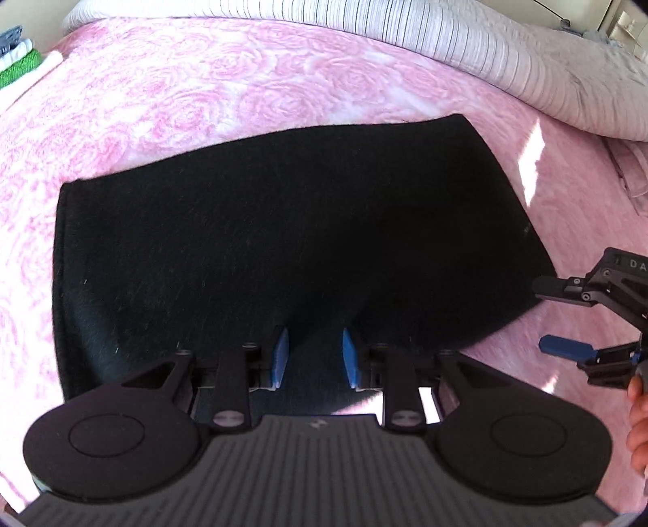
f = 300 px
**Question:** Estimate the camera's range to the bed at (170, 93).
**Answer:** 319 mm

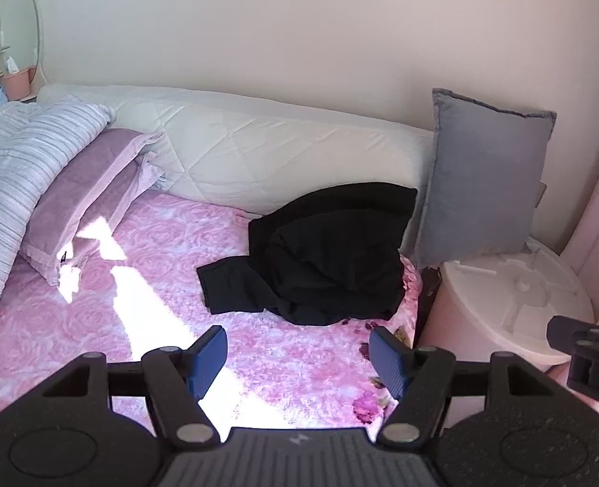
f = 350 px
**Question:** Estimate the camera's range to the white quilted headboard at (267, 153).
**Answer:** 842 mm

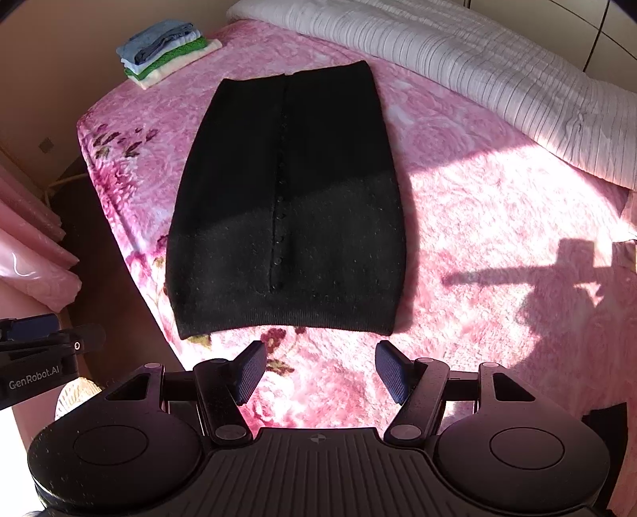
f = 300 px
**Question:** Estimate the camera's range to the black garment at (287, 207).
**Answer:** 467 mm

